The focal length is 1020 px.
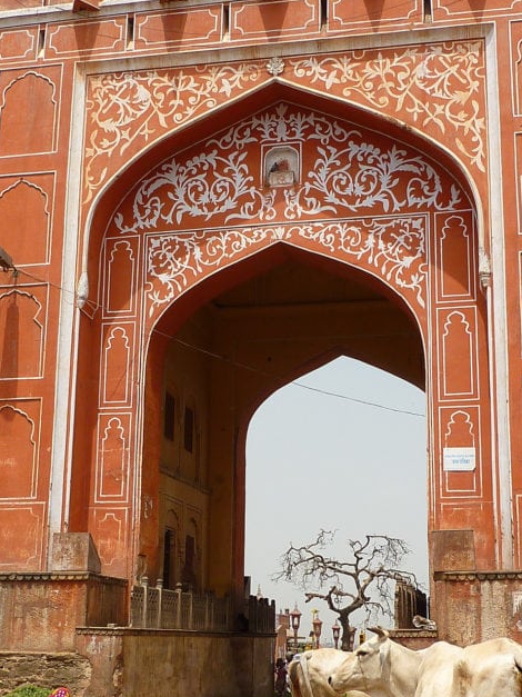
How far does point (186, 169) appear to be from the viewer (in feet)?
48.2

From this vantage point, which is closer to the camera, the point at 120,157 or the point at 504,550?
the point at 504,550

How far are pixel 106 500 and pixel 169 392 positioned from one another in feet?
14.9

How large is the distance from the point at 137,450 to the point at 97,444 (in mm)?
560

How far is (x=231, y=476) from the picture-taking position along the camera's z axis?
65.3ft

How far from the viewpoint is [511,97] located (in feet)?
43.4

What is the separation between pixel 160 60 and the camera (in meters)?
14.5

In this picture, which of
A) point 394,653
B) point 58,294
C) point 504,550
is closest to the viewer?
point 394,653

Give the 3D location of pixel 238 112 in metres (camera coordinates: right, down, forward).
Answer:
(-0.32, -3.28, 14.46)

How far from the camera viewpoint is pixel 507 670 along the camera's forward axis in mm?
5091

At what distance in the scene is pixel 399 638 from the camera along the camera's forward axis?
11.3 m

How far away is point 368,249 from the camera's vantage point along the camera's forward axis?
1372 centimetres

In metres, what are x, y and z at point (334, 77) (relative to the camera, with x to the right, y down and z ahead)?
(1.00, -3.66, 14.01)

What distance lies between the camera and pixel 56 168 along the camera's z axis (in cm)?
1427

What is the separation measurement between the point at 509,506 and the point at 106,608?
5.06 meters

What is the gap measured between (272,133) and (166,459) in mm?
5920

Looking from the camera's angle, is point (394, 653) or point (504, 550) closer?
point (394, 653)

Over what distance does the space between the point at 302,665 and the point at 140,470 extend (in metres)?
5.44

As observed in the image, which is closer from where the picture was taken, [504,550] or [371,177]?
[504,550]

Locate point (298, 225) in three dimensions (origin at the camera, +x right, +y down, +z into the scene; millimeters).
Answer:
(508, -1675, 14012)

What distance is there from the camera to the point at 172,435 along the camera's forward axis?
17.9m

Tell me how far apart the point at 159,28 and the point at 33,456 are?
626 centimetres

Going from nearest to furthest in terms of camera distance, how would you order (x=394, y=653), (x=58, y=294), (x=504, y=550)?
(x=394, y=653), (x=504, y=550), (x=58, y=294)
